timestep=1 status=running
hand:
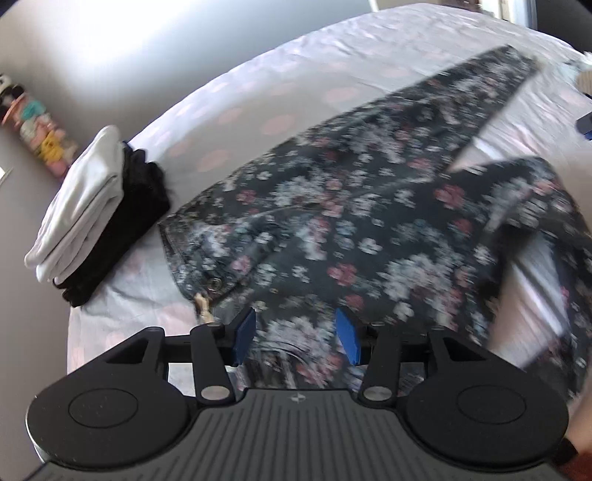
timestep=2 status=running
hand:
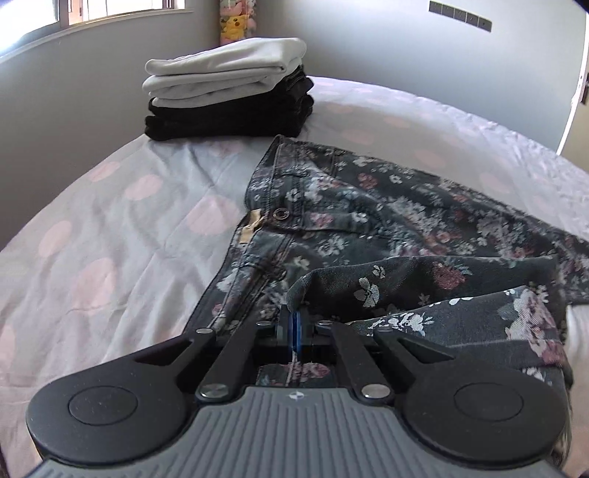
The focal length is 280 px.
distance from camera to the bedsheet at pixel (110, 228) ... 30.8 centimeters
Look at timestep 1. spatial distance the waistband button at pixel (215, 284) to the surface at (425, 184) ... 26.8 centimeters
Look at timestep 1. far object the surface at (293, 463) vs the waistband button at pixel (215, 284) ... The waistband button at pixel (215, 284)
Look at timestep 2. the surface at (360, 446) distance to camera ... 4.2 centimeters
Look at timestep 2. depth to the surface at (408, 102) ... 82.4 centimeters
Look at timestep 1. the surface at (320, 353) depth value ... 24.4 centimeters
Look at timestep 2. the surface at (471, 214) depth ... 32.4 centimeters
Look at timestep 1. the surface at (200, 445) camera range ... 4.2 centimeters
